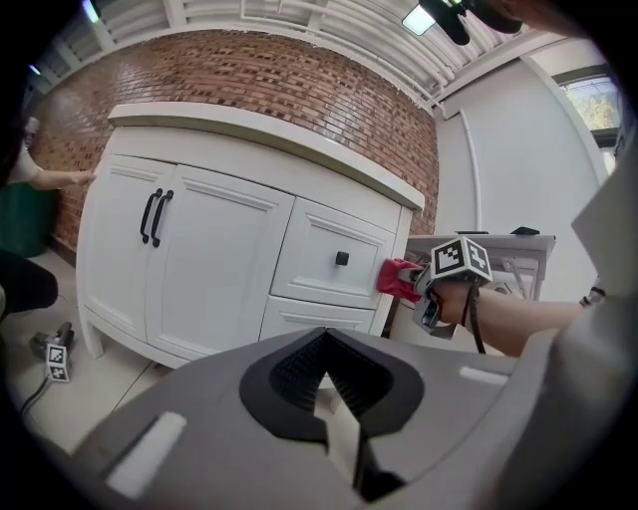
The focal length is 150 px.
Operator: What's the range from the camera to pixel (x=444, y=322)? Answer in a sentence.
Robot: The camera depth at pixel (x=444, y=322) is 8.6 inches.
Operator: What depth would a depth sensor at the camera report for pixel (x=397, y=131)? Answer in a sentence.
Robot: Pixel (x=397, y=131) appears at a camera distance of 37.5 inches.
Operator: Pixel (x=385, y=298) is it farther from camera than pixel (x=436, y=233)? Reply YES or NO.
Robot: NO.
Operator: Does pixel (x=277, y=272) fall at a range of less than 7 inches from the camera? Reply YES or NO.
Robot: NO.
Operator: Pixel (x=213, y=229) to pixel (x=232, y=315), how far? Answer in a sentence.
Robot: The distance from pixel (x=213, y=229) to pixel (x=232, y=315) is 7.4 inches.
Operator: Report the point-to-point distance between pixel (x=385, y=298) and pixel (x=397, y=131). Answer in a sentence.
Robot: The vector from pixel (x=385, y=298) to pixel (x=397, y=131) has a length of 52.6 inches.
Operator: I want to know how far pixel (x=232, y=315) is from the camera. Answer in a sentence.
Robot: Pixel (x=232, y=315) is at a depth of 11.3 inches.
